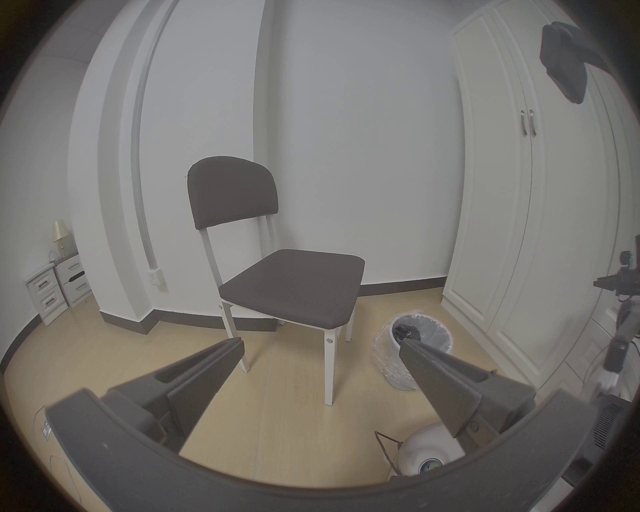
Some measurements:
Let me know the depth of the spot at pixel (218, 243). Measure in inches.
26.2
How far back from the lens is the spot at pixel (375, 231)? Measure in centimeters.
100.3
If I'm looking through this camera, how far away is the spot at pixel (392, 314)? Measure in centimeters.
96.5
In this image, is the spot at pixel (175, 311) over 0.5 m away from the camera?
yes
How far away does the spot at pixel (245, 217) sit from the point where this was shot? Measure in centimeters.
53.2
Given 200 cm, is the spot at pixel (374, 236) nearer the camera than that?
yes
